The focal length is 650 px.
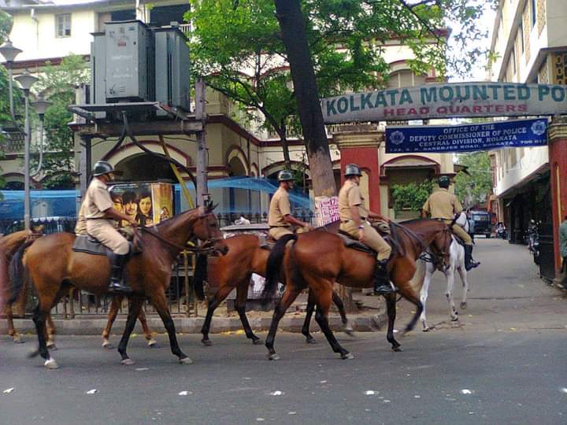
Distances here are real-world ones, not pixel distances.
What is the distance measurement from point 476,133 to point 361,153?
2.66 metres

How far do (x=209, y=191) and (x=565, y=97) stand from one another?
11.2 m

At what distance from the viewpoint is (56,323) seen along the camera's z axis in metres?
11.5

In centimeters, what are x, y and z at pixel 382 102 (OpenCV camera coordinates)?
(217, -242, 1425)

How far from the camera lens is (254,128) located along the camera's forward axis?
28219mm

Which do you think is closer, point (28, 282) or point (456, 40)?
point (28, 282)

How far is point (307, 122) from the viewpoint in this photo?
12203 mm

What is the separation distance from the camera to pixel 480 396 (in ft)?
20.7

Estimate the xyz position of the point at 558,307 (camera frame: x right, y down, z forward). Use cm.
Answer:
(539, 186, 1269)

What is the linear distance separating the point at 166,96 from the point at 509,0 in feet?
74.0

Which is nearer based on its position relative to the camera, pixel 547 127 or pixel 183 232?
pixel 183 232

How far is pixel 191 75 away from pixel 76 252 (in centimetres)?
1290

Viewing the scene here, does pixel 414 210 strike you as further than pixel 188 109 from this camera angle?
Yes

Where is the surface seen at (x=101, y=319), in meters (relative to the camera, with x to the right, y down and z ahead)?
(-3.22, 1.89, 11.49)

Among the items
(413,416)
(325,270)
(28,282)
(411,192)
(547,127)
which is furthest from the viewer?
(411,192)

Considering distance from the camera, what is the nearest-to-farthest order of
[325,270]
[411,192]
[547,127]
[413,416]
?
[413,416] → [325,270] → [547,127] → [411,192]

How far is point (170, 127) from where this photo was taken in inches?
547

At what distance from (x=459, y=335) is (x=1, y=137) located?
14353 millimetres

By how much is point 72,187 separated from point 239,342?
1964cm

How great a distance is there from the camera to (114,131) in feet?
46.7

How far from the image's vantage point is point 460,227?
11.4m

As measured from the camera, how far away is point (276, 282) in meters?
9.06

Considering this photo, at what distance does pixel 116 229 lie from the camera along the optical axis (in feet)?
28.6
